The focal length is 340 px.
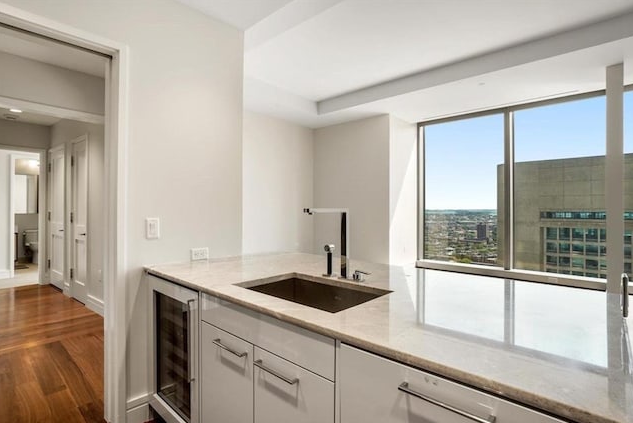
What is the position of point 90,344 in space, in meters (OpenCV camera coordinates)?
(-2.02, 1.19, 3.04)

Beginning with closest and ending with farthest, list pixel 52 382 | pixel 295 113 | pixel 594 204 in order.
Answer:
pixel 52 382, pixel 594 204, pixel 295 113

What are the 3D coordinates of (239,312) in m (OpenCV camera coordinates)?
(-0.30, 0.39, 1.32)

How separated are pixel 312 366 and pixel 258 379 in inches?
12.2

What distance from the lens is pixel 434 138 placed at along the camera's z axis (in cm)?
490

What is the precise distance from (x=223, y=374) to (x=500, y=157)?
13.8 feet

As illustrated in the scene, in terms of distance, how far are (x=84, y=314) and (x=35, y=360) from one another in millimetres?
1260

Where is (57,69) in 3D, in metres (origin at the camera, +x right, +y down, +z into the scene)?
(-2.46, -1.35, 3.24)

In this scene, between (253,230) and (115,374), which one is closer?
(115,374)

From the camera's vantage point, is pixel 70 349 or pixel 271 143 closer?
pixel 70 349

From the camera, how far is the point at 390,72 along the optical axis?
12.1ft

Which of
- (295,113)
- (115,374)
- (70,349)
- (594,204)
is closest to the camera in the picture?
(115,374)

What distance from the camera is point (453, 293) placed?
139 centimetres

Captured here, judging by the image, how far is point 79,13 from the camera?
5.72 feet

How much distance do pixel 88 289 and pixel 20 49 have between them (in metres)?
2.69

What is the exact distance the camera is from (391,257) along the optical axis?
4.51 metres

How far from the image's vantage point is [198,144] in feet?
7.24

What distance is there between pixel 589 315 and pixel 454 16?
238cm

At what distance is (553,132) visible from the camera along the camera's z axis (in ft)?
13.0

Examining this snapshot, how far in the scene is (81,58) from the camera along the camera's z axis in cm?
307

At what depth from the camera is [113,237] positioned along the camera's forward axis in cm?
188

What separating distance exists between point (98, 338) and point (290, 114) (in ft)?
11.0

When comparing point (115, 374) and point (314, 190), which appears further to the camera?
point (314, 190)
